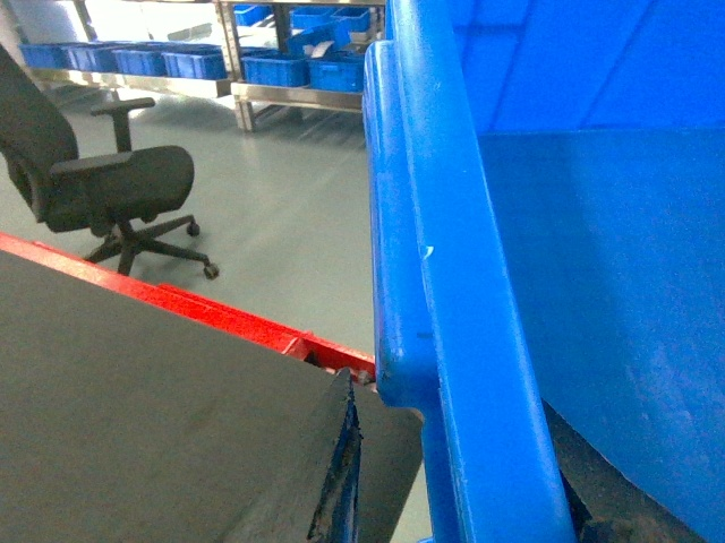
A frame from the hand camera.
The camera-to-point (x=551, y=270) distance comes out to 10.4 inches.
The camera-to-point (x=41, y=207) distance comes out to 54.5 inches.
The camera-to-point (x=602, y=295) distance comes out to 10.2 inches.
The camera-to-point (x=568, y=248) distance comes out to 10.7 inches.
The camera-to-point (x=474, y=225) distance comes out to 3.3 inches.
